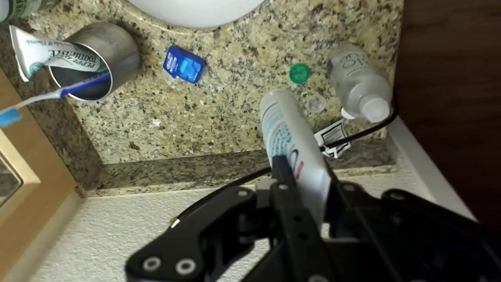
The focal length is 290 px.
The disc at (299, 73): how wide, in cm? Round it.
approx. 3 cm
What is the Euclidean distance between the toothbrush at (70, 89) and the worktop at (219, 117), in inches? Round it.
approx. 9 in
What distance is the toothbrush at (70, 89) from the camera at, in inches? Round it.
approx. 15 in
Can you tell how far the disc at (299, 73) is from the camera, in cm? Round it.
approx. 45 cm
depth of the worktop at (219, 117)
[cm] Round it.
approx. 52 cm
